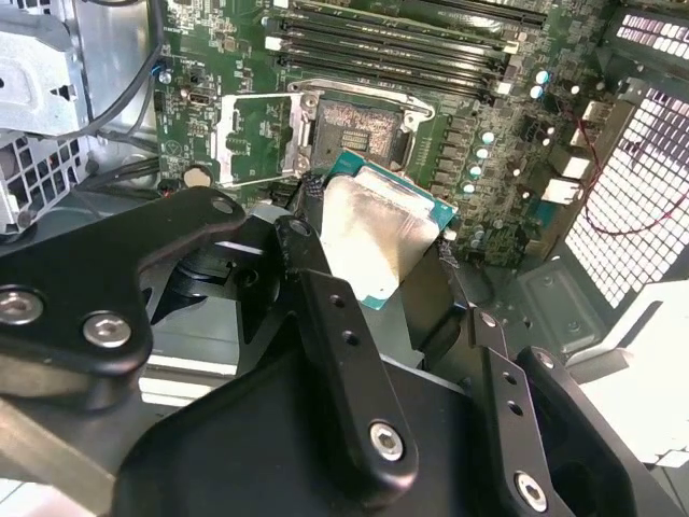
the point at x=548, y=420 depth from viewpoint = 100 millimetres.
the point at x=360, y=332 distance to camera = 81 millimetres.
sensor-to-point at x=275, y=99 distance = 295 millimetres.
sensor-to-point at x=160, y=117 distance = 303 millimetres.
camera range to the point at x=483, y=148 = 309 millimetres.
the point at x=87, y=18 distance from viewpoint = 278 millimetres.
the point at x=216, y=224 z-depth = 96 millimetres.
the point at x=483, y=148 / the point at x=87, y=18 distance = 283 millimetres.
